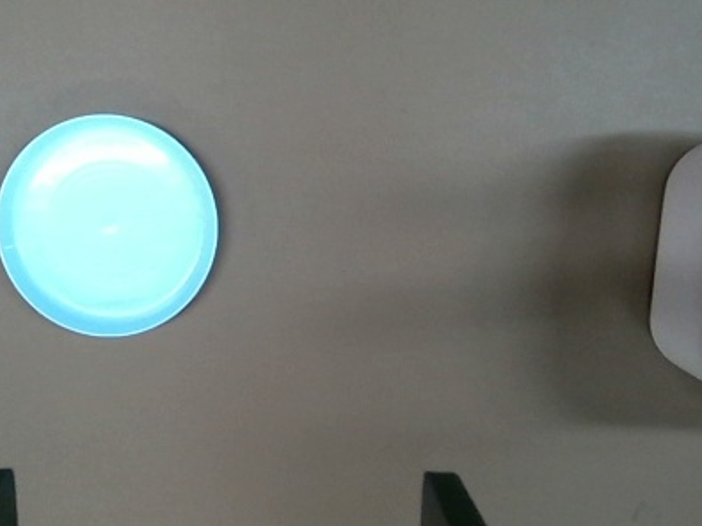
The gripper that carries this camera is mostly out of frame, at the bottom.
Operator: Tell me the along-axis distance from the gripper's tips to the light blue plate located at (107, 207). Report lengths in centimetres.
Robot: roughly 42.6 cm
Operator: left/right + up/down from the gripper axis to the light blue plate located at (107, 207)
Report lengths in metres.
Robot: 0.121 m to the left, 0.062 m up
